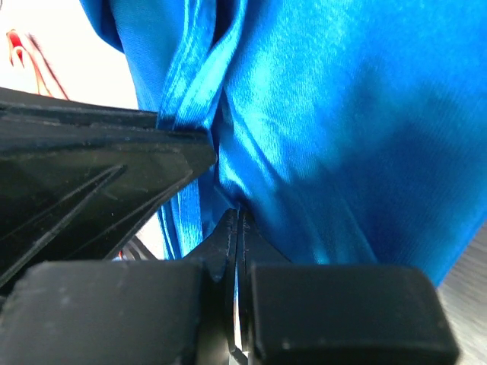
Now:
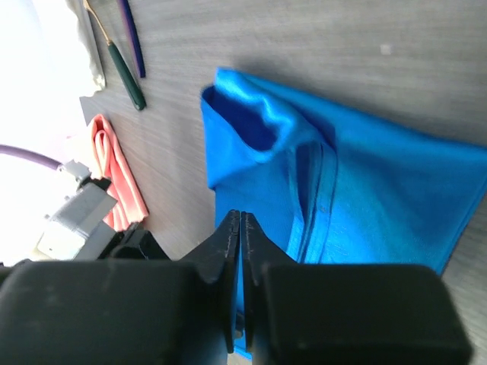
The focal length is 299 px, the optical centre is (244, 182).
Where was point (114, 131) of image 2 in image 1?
[38, 50]
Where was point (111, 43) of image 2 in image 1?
out of view
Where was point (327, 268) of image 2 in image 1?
on the gripper
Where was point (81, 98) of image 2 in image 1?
out of view
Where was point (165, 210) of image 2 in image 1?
hidden
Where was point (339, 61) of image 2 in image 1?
out of view
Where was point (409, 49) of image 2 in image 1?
out of view
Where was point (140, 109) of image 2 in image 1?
out of view
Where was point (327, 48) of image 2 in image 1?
out of view
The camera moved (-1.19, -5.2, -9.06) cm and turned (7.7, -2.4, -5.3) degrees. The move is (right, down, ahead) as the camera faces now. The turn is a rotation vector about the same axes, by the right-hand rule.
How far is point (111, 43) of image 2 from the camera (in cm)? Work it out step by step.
In image 1: out of view, so can't triangulate
Estimated depth ~ 33.3 cm
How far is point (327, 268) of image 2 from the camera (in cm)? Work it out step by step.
In image 1: it moves with the camera, so can't triangulate
Estimated depth ~ 3.5 cm
